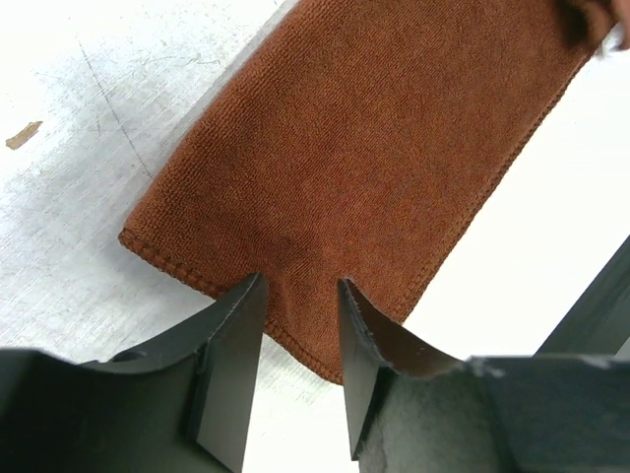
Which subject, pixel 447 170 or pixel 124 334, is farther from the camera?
pixel 447 170

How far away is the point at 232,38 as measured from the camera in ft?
0.461

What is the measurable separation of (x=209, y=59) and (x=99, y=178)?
0.057m

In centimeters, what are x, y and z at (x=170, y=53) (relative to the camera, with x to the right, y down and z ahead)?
(-4.9, -6.5, 13.3)

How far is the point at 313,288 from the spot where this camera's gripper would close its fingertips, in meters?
0.036

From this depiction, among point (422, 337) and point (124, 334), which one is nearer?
point (124, 334)

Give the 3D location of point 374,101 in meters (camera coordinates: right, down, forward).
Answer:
(0.027, -0.062, 0.170)

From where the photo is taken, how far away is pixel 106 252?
14.2cm

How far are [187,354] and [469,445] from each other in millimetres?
56

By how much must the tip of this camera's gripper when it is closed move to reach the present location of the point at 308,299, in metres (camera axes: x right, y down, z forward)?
(0.003, 0.011, 0.036)

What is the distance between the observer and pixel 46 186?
127 mm

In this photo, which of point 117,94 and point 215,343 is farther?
point 117,94

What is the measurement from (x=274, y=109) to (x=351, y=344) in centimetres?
9.3

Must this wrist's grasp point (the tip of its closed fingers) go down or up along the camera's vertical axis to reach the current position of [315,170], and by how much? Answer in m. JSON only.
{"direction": "up", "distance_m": 0.047}

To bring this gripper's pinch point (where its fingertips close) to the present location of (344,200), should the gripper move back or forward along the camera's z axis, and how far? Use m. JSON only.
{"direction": "forward", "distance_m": 0.028}

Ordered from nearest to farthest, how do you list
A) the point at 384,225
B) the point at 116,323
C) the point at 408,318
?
the point at 116,323 < the point at 384,225 < the point at 408,318

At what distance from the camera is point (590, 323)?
36.1 cm

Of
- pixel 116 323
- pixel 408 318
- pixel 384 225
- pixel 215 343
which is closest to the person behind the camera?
pixel 215 343

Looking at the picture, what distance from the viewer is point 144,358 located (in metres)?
0.072

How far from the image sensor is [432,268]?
22.3cm

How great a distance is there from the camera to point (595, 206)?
300 millimetres

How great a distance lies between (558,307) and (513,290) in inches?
2.98

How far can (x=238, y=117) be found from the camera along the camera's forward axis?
140 millimetres

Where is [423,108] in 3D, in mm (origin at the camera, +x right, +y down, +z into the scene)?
(53, -63, 185)

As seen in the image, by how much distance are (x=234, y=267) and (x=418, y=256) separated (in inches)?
4.12

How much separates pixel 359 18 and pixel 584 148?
209mm

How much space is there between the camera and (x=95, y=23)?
0.394 ft
